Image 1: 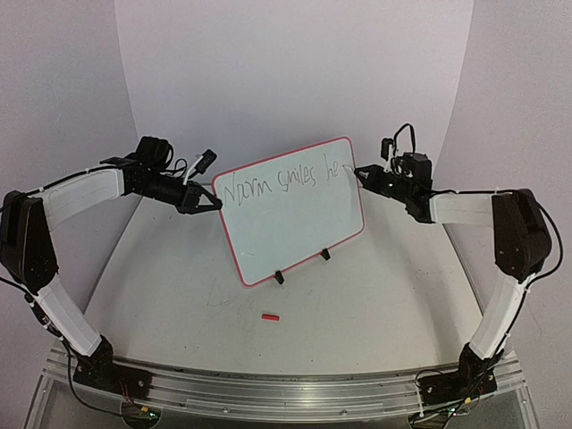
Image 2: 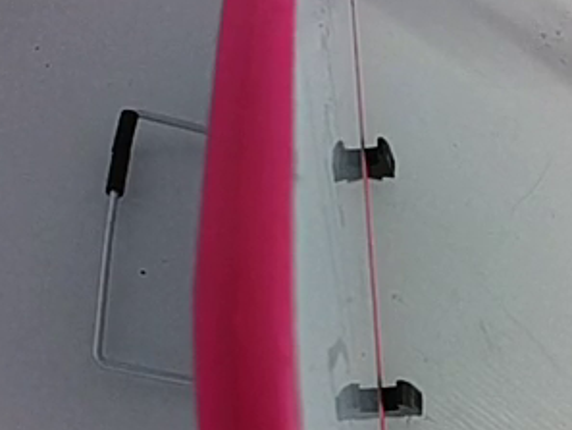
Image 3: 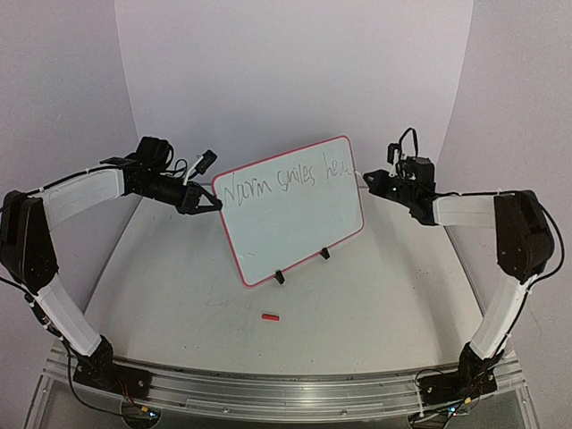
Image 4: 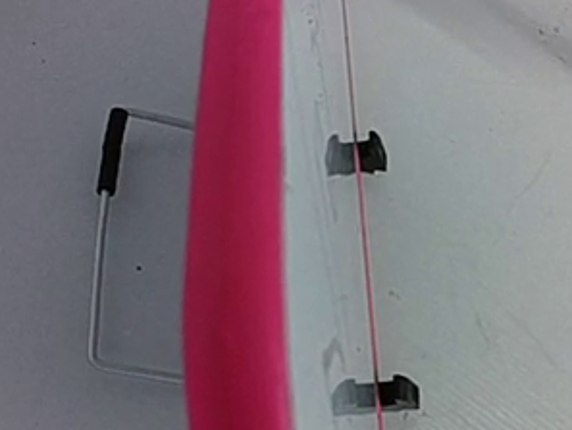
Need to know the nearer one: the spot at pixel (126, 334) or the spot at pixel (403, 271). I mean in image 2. the spot at pixel (126, 334)
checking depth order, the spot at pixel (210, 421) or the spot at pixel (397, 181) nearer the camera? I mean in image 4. the spot at pixel (210, 421)
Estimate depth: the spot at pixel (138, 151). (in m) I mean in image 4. approx. 0.382 m
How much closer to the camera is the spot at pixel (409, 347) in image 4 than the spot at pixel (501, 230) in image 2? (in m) 0.067 m
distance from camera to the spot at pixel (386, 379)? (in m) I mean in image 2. approx. 0.353 m
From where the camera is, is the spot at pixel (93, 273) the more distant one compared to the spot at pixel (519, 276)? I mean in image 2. no
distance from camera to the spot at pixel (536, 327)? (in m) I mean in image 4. approx. 0.399 m
